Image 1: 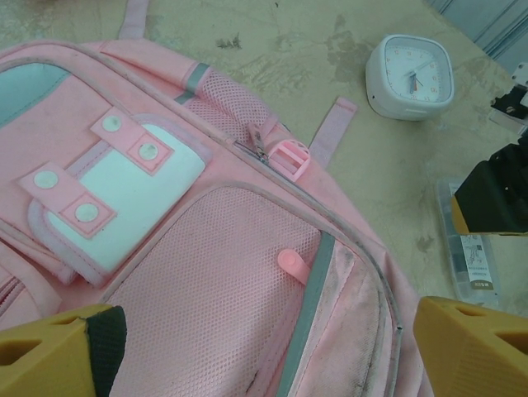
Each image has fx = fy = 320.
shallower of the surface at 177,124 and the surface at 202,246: The surface at 202,246.
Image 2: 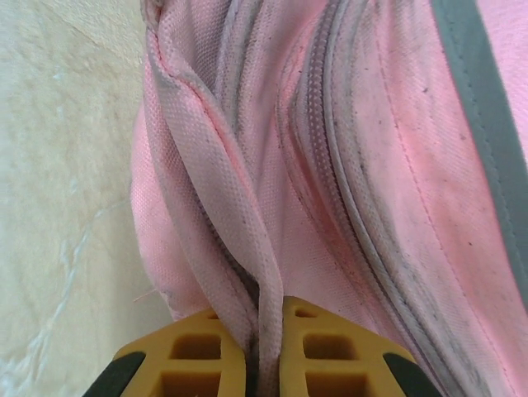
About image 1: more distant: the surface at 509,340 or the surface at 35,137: The surface at 35,137.
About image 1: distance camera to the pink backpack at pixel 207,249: 20.2 cm.
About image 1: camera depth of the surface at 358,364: 18.5 cm.
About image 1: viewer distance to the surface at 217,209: 21.9 cm.
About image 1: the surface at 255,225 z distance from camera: 21.7 cm.
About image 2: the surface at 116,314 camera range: 11.8 cm.
